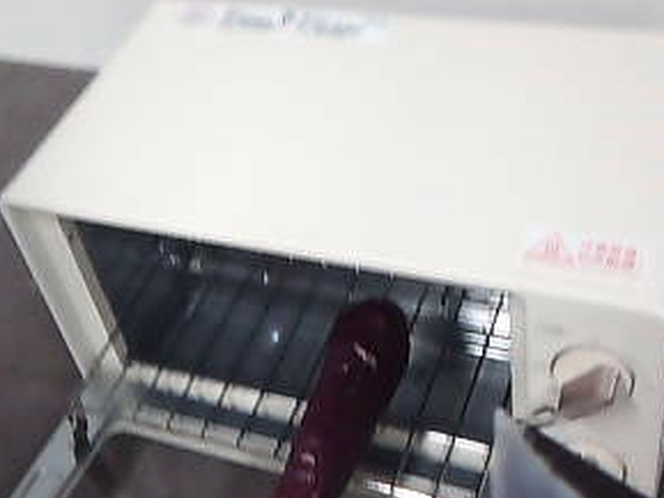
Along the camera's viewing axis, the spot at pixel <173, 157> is 57 centimeters out.
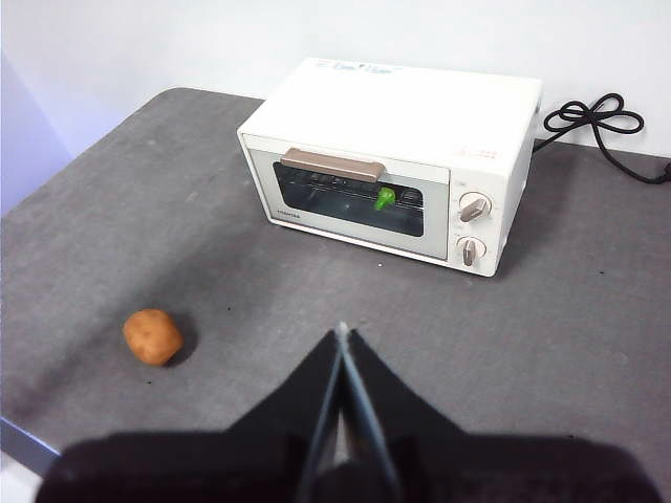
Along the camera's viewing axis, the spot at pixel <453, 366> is 58 centimeters out.
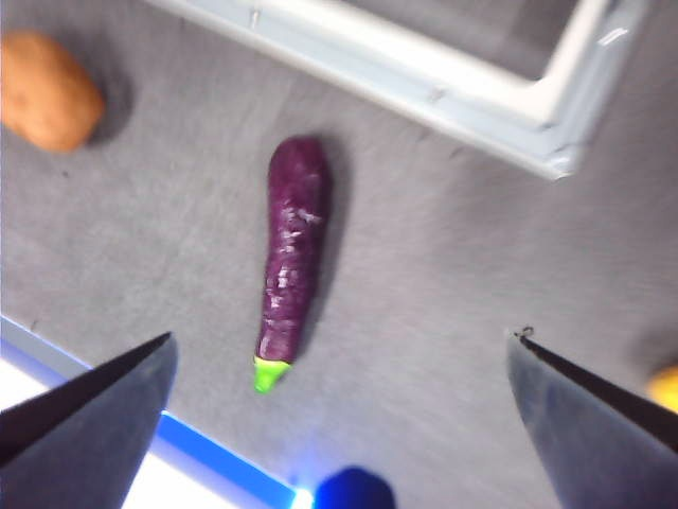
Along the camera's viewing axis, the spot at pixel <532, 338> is 31 centimeters out.
